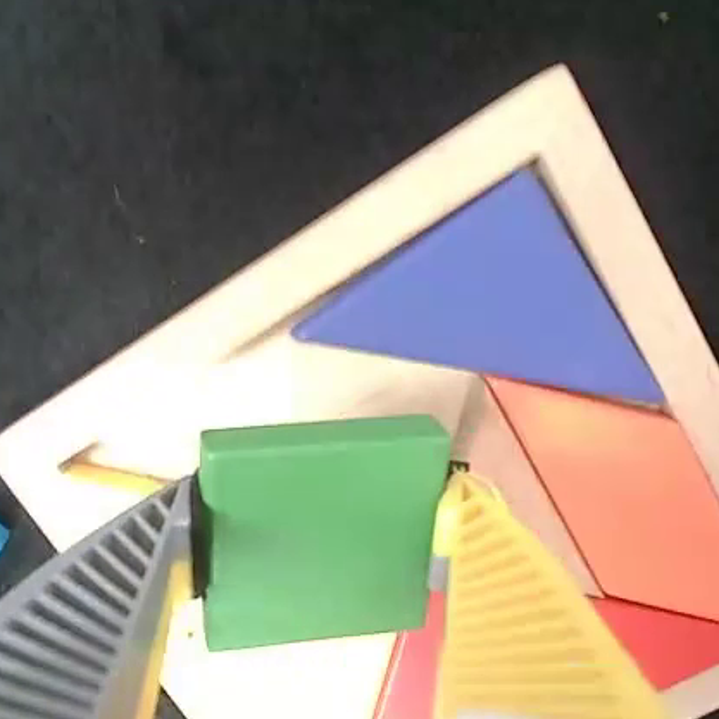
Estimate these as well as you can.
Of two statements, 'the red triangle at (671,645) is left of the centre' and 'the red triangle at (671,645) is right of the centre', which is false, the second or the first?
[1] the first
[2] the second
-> 1
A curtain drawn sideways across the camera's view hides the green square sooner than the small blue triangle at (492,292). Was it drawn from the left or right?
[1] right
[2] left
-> 2
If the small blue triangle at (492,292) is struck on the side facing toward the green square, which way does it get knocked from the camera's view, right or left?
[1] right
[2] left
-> 1
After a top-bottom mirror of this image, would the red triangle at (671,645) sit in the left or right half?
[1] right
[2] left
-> 1
